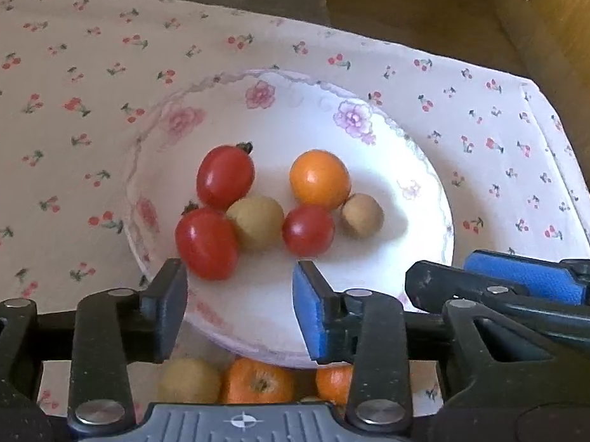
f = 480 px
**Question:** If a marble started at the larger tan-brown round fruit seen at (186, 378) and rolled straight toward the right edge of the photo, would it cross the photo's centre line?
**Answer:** yes

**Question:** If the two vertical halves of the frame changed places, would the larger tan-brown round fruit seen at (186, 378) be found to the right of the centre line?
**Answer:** yes

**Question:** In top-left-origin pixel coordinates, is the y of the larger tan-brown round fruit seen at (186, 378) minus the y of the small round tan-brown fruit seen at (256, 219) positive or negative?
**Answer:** positive

